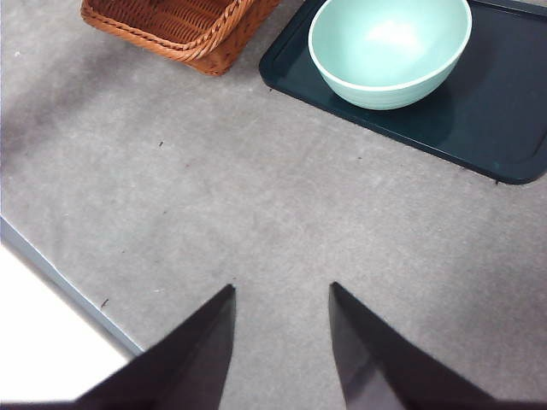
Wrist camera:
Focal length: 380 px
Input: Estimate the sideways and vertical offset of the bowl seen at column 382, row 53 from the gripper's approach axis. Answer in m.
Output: The alignment correction needed for the bowl seen at column 382, row 53 in the gripper frame is 0.092 metres right and 0.073 metres up.
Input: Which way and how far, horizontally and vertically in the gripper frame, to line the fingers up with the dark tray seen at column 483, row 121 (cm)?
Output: It's 15.9 centimetres right and 2.2 centimetres up in the gripper's frame.
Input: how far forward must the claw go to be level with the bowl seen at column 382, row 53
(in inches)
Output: 10.7 inches forward.
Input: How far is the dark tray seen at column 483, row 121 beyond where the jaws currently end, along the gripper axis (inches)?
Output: 8.0 inches or so.
